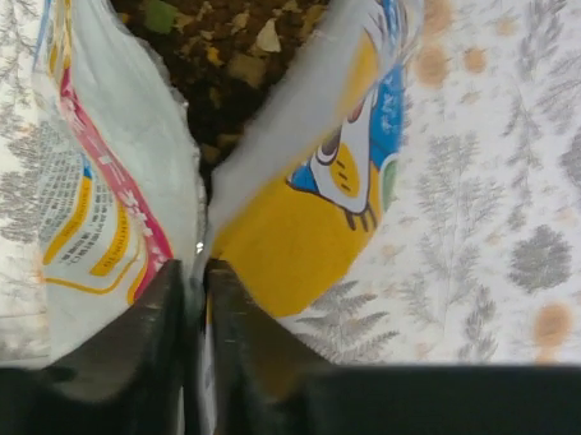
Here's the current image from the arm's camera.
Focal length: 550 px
1. Can you measure the spot at x=294, y=204 to the spot at x=27, y=314? [cm]
27.0 cm
2. I want the depth gap: how far behind the spot at x=247, y=15 is the spot at x=18, y=170? [cm]
10.1 cm
3. For my depth test, please say which of the spot at x=323, y=10 and the spot at x=392, y=268 is the farther object.
the spot at x=392, y=268
4. What distance separates the spot at x=512, y=346 from the camera? [cm]
50.9 cm
5. The spot at x=294, y=204 — depth? [cm]
16.5 cm
6. Work out how far the spot at x=27, y=314 is from the camera's viewpoint. [cm]
35.4 cm
